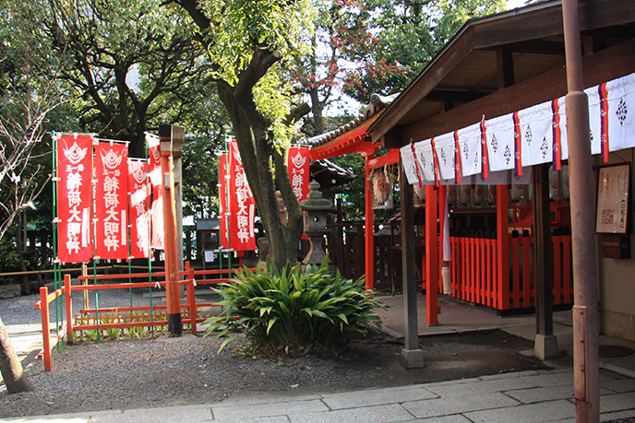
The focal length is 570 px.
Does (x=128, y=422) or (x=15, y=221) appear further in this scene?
(x=15, y=221)

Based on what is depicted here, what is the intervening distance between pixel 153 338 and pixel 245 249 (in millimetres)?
3007

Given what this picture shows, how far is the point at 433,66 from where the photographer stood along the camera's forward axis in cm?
574

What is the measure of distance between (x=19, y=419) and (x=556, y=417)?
4918 mm

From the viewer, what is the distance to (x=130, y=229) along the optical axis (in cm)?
1186

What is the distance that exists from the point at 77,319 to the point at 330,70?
1330 centimetres

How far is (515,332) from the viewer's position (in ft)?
28.0

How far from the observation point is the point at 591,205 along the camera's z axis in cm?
339

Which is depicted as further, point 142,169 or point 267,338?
point 142,169

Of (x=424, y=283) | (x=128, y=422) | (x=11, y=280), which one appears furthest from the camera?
(x=11, y=280)

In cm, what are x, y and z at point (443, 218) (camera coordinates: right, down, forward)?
(214, 12, 957)

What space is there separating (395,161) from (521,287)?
320 cm

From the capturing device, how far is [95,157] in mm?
10949

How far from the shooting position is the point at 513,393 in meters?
5.72

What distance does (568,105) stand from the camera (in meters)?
3.48

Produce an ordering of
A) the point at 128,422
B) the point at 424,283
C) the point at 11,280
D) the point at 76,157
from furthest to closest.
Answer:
the point at 11,280, the point at 424,283, the point at 76,157, the point at 128,422

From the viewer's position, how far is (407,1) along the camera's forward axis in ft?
64.2

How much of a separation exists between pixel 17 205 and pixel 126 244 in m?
4.82

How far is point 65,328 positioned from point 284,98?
5119 mm

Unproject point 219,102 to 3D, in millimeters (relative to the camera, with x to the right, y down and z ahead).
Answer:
(-3145, -3504, 18482)

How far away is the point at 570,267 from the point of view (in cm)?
985

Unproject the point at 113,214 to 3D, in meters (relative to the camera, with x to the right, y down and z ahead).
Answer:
(-3.99, 0.05, 11.44)

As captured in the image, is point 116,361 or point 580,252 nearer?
point 580,252
